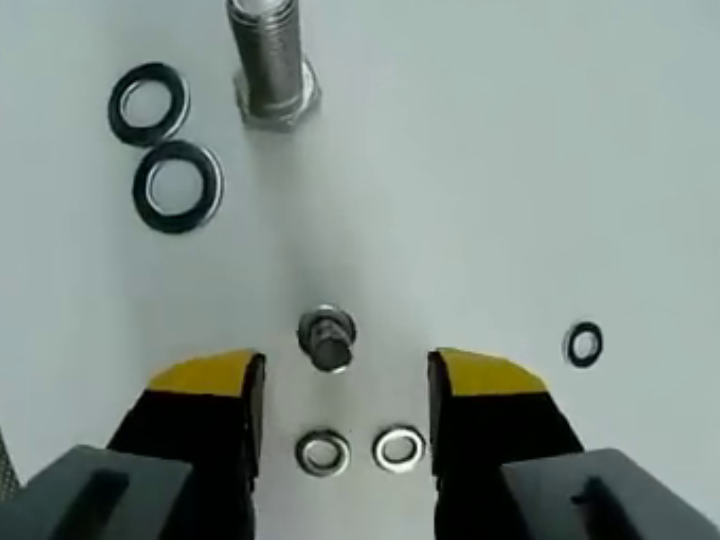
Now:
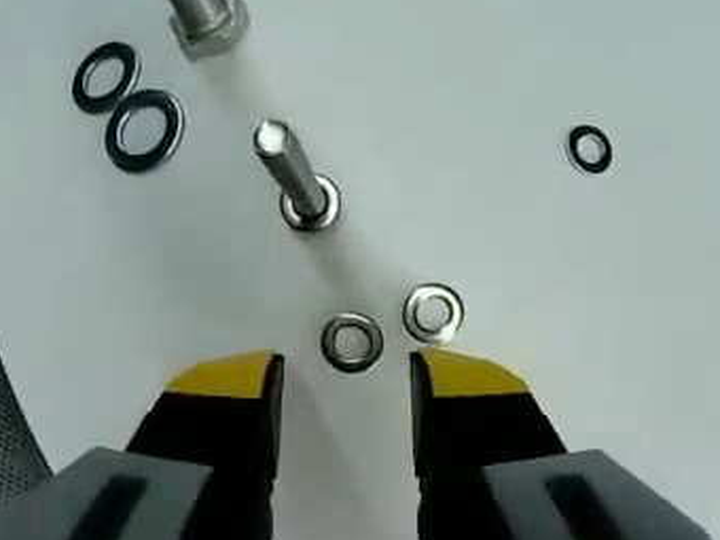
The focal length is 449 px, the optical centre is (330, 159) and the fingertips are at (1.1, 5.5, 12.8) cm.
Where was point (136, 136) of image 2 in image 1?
[167, 191]
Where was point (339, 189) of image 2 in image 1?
[357, 327]
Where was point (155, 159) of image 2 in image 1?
[181, 226]
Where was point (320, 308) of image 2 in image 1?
[306, 418]
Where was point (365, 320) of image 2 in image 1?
[339, 442]
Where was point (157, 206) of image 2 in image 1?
[172, 275]
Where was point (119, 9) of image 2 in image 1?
[179, 22]
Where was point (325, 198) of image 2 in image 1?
[343, 359]
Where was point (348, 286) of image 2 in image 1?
[335, 411]
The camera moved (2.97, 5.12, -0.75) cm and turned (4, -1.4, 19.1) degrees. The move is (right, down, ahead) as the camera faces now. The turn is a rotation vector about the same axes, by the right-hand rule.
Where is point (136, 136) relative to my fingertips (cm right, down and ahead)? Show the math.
In image 1: (167, 191)
Lens distortion: small
With the camera's turn undone = (167, 191) rotated by (-4, 1.4, -19.1) degrees = (202, 272)
Parallax in y = 272 - 136 = 136 px
Pixels from centre = 272 - 159 = 113 px
Depth = (focal length × move down - pixels from centre × move ahead) / parallax = (449 × 5.12 - 113 × (-0.75)) / 136 = (2298.88 - (-84.75)) / 136 = 2383.63 / 136 = 17.5 cm
Right of the camera ≈ -8.1 cm
Down from the camera ≈ -1.0 cm
Offset = (right, down, depth) - fingertips = (-8.1, -1.0, 17.5) - (1.1, 5.5, 12.8) = (-9.2, -6.5, 4.7) cm
Between the fingers? no
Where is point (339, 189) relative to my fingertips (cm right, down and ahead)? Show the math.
In image 1: (357, 327)
Lens distortion: small
With the camera's turn undone = (357, 327) rotated by (-4, 1.4, -19.1) degrees = (429, 343)
Parallax in y = 343 - 189 = 154 px
Pixels from centre = 343 - 159 = 184 px
Depth = (focal length × move down - pixels from centre × move ahead) / parallax = (449 × 5.12 - 184 × (-0.75)) / 154 = (2298.88 - (-138)) / 154 = 2436.88 / 154 = 15.8 cm
Right of the camera = (x - centre x) × depth / focal length = (339 - 330) × 15.8 / 449 = 0.3 cm
Down from the camera = (y - centre y) × depth / focal length = (189 - 159) × 15.8 / 449 = 1.1 cm
Offset = (right, down, depth) - fingertips = (0.3, 1.1, 15.8) - (1.1, 5.5, 12.8) = (-0.8, -4.4, 3.0) cm
Between the fingers? no
